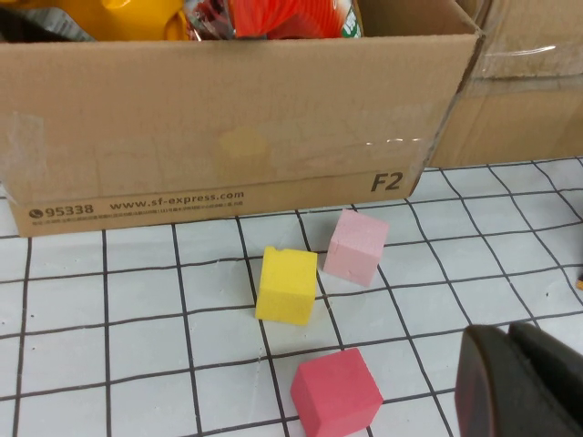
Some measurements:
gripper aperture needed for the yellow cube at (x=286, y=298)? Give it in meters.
0.037

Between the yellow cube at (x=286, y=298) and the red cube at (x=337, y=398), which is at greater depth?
yellow cube

